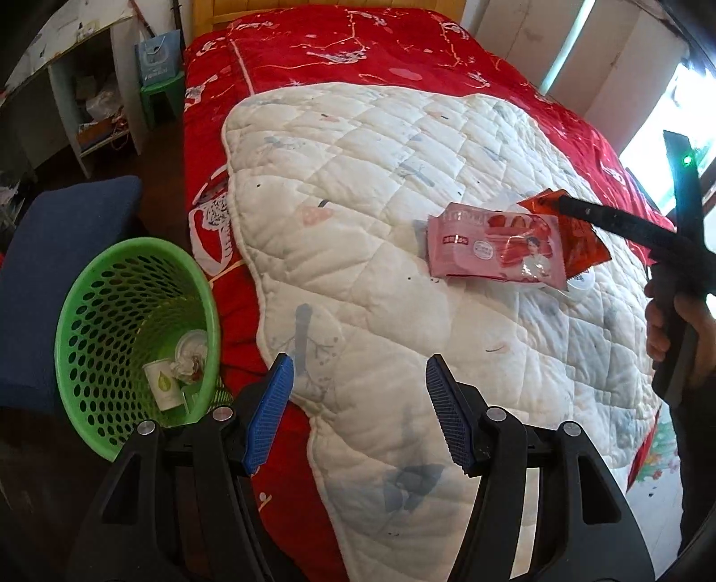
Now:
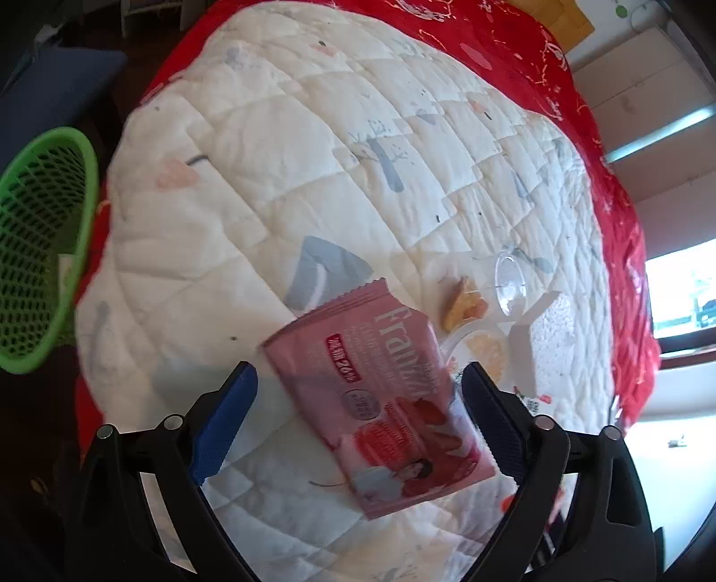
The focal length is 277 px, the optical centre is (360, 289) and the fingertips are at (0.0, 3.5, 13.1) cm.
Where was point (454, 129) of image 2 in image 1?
[433, 137]
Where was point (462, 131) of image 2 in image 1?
[438, 136]
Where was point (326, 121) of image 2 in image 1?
[373, 162]
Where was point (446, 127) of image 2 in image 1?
[428, 139]
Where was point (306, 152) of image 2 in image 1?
[380, 181]
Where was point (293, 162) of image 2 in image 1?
[379, 187]
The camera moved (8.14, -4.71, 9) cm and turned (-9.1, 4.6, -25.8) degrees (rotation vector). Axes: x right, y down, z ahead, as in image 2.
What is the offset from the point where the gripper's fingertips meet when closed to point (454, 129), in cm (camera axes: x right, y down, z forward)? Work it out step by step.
Same point in image 1: (433, 137)
Lens distortion: too large to triangulate
Depth by eye: about 23.5 cm
Right of the camera: about 9.6 cm
Down from the camera: about -16.2 cm
From the fingertips = (right, down, depth) - fingertips = (9.6, -16.2, 23.5) - (0.0, 3.5, 13.1) = (9.6, -19.7, 10.4) cm
Between the fingers? no
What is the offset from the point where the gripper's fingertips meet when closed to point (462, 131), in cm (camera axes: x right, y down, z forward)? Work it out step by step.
Same point in image 1: (438, 136)
Lens distortion: too large to triangulate
Depth by eye: about 24.2 cm
Right of the camera: about 10.7 cm
Down from the camera: about -16.5 cm
From the fingertips = (right, down, depth) - fingertips = (10.7, -16.5, 24.2) - (0.0, 3.5, 13.1) = (10.7, -20.0, 11.1) cm
Between the fingers? no
